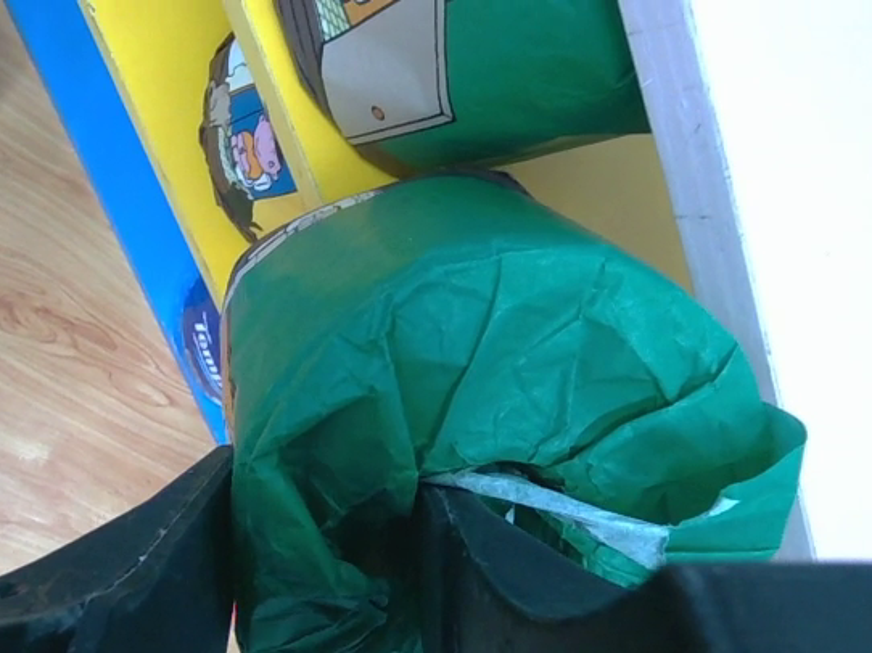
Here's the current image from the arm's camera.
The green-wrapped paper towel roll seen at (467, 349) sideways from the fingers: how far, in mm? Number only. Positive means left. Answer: -25
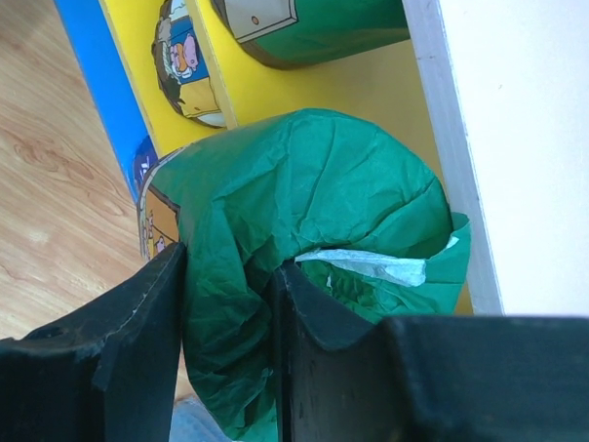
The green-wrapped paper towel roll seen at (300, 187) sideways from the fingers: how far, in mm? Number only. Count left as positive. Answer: -23
